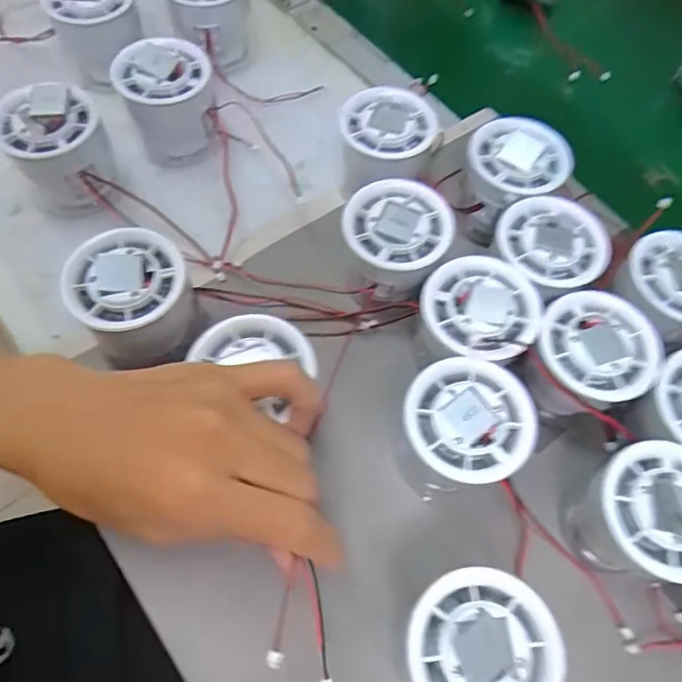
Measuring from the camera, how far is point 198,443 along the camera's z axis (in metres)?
0.189

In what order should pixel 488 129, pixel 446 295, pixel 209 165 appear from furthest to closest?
pixel 209 165
pixel 488 129
pixel 446 295

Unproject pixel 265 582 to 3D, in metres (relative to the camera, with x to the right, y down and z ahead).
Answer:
(-0.034, 0.109, 0.237)

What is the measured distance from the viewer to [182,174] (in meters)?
0.363

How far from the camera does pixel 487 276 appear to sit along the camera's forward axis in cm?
26.9

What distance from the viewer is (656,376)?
0.248 m

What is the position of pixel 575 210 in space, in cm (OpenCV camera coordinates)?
(12.9, -7.1, 29.0)

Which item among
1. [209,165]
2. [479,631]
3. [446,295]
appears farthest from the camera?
[209,165]

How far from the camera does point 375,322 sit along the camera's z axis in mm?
308

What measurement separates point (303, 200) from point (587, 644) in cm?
30.2

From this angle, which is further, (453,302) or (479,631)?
(453,302)

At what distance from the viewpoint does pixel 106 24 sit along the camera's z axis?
1.133 feet

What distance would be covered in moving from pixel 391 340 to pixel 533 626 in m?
0.159

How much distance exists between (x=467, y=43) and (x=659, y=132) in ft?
0.697

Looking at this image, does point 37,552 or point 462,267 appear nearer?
point 462,267

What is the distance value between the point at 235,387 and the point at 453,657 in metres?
0.130

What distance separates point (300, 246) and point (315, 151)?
0.081m

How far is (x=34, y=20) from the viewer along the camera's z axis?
0.409 m

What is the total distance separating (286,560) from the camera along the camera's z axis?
0.678 feet

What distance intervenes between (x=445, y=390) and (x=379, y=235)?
0.091 meters

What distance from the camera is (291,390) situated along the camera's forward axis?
21.5 cm

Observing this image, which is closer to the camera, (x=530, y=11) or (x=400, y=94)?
(x=400, y=94)

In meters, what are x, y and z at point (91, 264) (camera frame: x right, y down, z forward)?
(-0.120, -0.037, 0.261)
